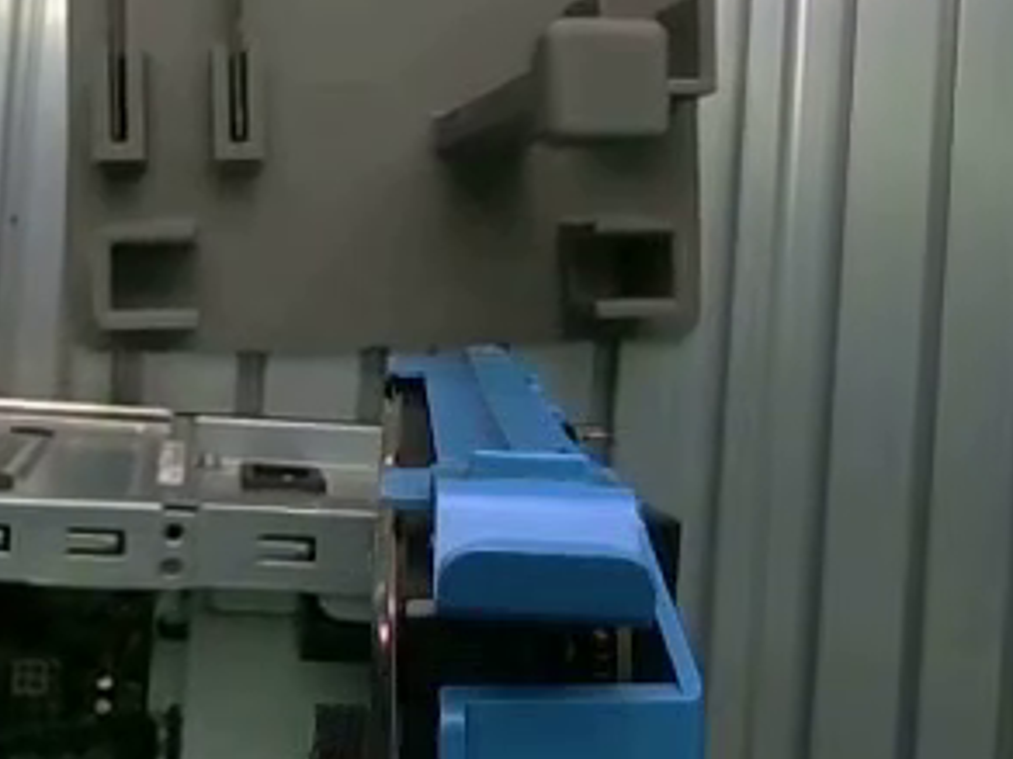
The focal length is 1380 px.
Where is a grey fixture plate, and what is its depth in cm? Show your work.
Pixel: (359, 8)
Endpoints: (72, 22), (714, 26)
Size in the image = √((714 − 72)² + (26 − 22)²) = 642 px
True size ≈ 20.2 cm
Distance from the camera = focal length × true size / size in the image = 1380 × 20.2 / 642 = 43.4 cm
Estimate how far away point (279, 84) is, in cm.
44.2
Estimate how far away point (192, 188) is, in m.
0.435
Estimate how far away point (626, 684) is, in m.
0.115
